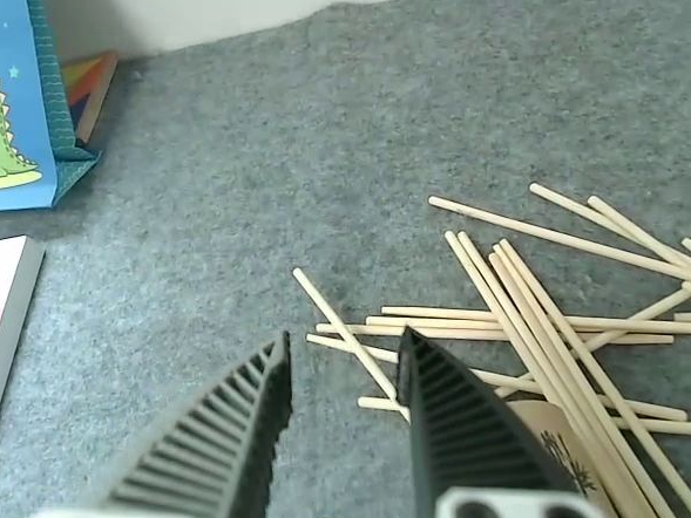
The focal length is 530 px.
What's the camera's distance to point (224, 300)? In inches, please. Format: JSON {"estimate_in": 14.2}
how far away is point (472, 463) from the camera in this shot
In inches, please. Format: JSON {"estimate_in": 3.5}
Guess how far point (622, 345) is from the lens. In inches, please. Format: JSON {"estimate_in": 11.1}
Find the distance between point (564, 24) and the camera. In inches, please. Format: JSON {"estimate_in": 16.1}
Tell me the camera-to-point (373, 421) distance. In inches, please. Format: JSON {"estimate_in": 11.6}
